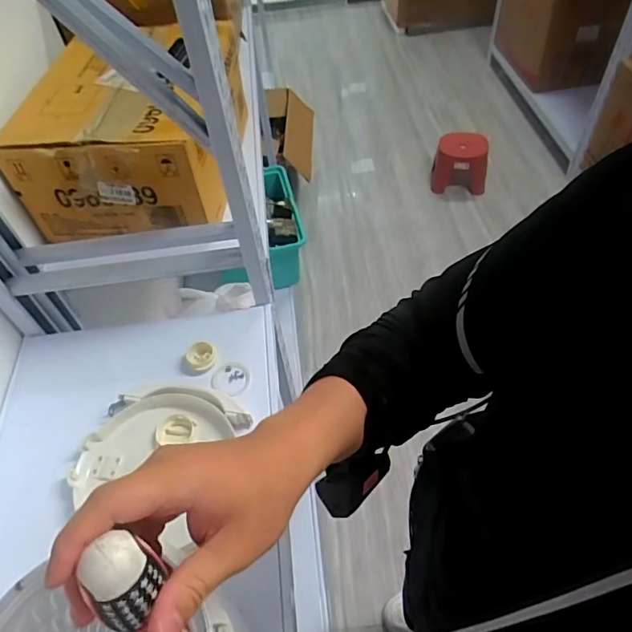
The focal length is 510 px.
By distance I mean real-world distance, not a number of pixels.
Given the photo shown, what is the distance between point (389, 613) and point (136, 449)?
1.046m

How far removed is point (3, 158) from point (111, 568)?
82.0 centimetres

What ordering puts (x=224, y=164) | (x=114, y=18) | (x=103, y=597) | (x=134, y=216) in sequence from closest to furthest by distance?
(x=103, y=597) < (x=114, y=18) < (x=224, y=164) < (x=134, y=216)

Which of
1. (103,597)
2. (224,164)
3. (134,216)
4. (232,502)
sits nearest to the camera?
(103,597)

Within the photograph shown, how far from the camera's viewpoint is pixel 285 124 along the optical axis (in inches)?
107.22

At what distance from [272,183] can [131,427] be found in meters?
1.633

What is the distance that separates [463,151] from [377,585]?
192.2 cm

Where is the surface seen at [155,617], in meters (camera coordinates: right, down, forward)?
(-0.078, 0.147, 0.247)

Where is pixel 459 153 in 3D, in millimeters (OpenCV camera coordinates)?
(695, -784, 2449)

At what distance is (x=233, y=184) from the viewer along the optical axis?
0.675 meters

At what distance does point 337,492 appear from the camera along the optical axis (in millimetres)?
403

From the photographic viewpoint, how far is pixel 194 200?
0.882m

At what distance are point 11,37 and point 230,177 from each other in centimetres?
58.8

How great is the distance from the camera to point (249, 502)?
0.281 meters

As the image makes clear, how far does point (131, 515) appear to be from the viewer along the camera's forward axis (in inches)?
9.90

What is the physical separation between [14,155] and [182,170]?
27.3 cm

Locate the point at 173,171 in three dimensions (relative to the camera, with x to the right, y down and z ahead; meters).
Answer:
(-0.232, -0.236, 0.827)

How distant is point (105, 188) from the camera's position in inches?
33.80

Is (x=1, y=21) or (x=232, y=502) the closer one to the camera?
(x=232, y=502)

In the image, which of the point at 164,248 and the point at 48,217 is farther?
the point at 48,217

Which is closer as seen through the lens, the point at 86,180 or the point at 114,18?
the point at 114,18

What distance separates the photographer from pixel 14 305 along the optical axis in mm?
797

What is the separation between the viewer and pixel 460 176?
97.37 inches
